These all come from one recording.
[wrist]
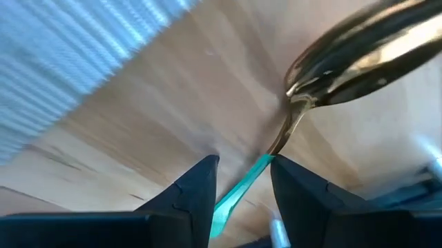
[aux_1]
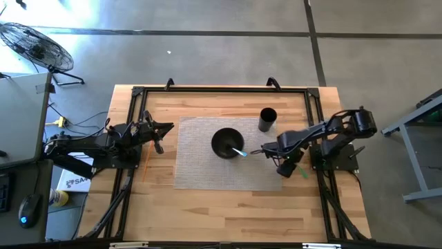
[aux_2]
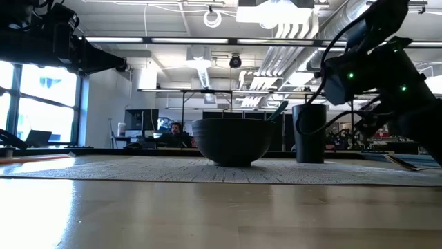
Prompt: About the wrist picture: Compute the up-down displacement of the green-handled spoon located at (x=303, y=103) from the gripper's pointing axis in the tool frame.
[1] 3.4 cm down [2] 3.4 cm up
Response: 2

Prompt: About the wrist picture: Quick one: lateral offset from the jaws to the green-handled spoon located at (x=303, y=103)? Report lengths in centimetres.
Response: 1.9 cm to the right.

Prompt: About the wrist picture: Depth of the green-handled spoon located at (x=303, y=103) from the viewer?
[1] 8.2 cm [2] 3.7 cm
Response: 1

